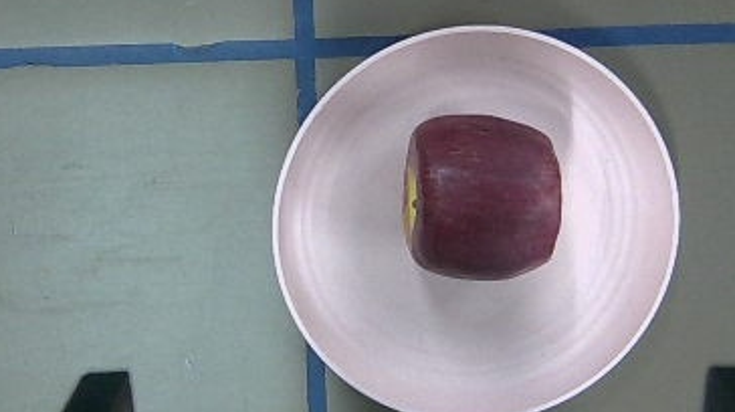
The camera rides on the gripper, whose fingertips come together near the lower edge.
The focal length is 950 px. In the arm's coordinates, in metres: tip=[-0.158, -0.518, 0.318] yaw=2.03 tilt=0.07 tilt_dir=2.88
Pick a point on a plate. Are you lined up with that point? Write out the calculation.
Plate: at (445, 350)
Spot straight below the gripper: (357, 148)
Offset right in the picture: about 0.043 m
Offset up in the picture: about -0.106 m
Picture right, in the arm's axes = (cos(yaw), sin(yaw)) = (cos(2.03), sin(2.03)) = (-0.443, 0.896)
Picture up, in the arm's axes = (-sin(yaw), cos(yaw)) = (-0.896, -0.443)
Move = offset right * picture right + offset up * picture up = 0.043 * (-0.443, 0.896) + (-0.106) * (-0.896, -0.443) = (0.076, 0.085) m
Target = tip + move = (-0.158, -0.518) + (0.076, 0.085) = (-0.082, -0.433) m
Distance to move = sqrt(0.076^2 + 0.085^2) = 0.114 m
Lined up (within 0.02 m)? 0.114 >= 0.02, so no
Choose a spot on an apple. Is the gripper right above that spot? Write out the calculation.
Apple: at (481, 174)
Spot straight below the gripper: (357, 148)
Offset right in the picture: about 0.051 m
Offset up in the picture: about -0.004 m
Picture right, in the arm's axes = (cos(yaw), sin(yaw)) = (cos(2.03), sin(2.03)) = (-0.443, 0.896)
Picture up, in the arm's axes = (-sin(yaw), cos(yaw)) = (-0.896, -0.443)
Move = offset right * picture right + offset up * picture up = 0.051 * (-0.443, 0.896) + (-0.004) * (-0.896, -0.443) = (-0.019, 0.047) m
Target = tip + move = (-0.158, -0.518) + (-0.019, 0.047) = (-0.177, -0.471) m
Distance to move = sqrt((-0.019)^2 + 0.047^2) = 0.051 m
Lined up (within 0.02 m)? 0.051 >= 0.02, so no
